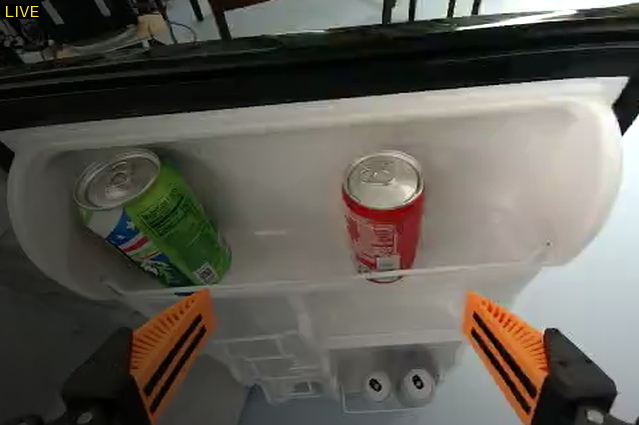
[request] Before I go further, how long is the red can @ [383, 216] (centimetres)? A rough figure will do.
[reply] Roughly 9cm.
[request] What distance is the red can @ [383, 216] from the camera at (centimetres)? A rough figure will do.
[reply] Roughly 20cm.
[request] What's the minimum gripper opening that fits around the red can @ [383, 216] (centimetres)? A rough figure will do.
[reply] Roughly 5cm.
